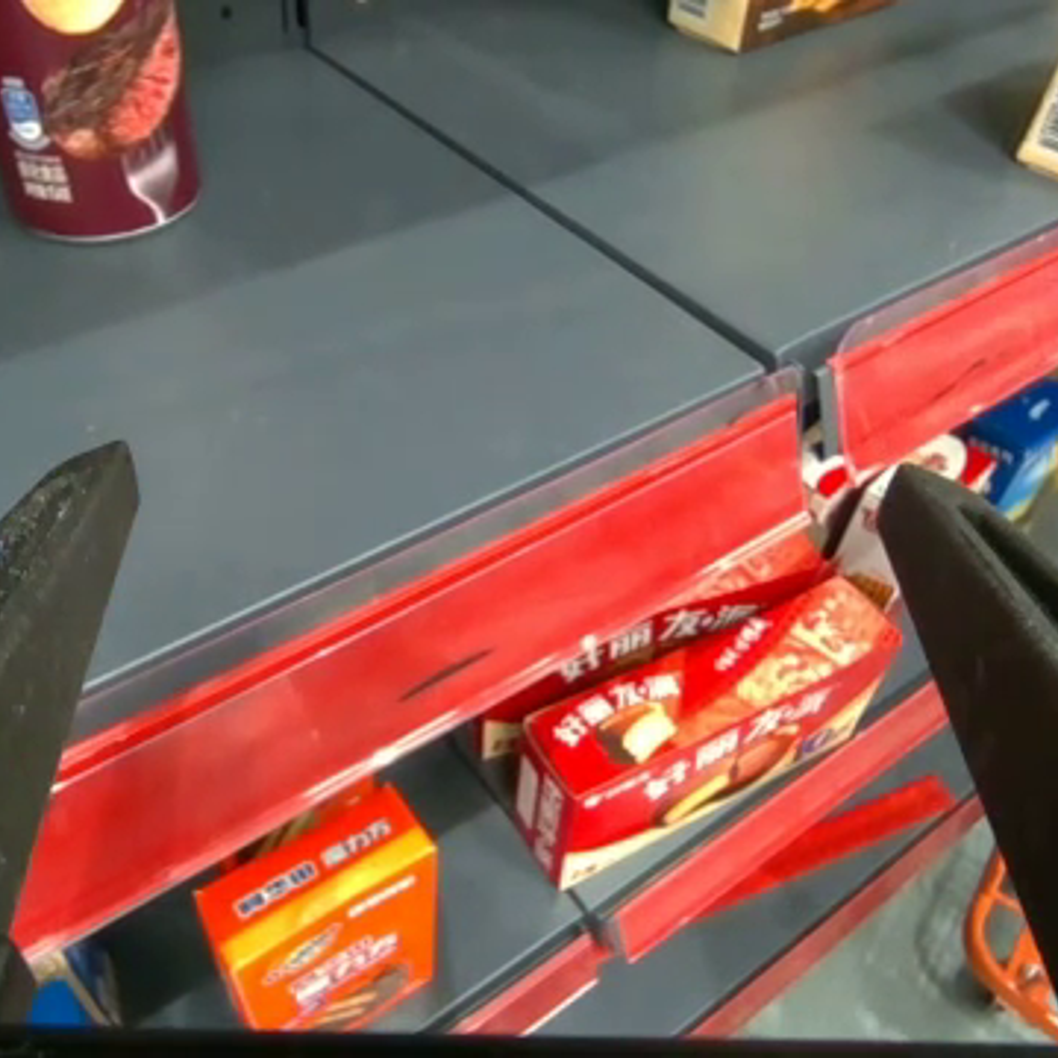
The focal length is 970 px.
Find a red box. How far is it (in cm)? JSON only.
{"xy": [656, 747], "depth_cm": 53.1}
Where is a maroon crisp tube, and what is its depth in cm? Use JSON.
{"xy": [74, 60], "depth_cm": 26.6}
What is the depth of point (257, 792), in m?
0.210
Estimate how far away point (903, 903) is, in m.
1.090
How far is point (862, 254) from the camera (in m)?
0.310
